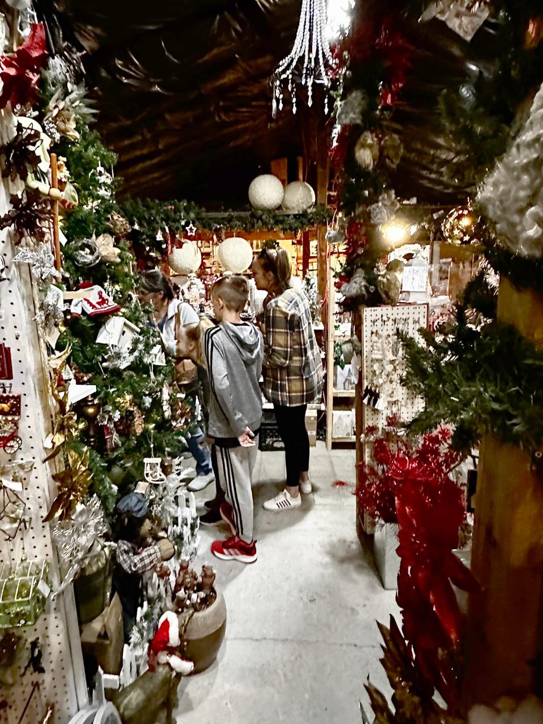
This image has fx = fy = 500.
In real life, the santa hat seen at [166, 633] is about 0.5 ft long.
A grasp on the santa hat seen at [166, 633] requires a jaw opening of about 0.3 ft.
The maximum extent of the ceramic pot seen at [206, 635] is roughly 1.0 ft.
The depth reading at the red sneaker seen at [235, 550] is 8.2 ft.
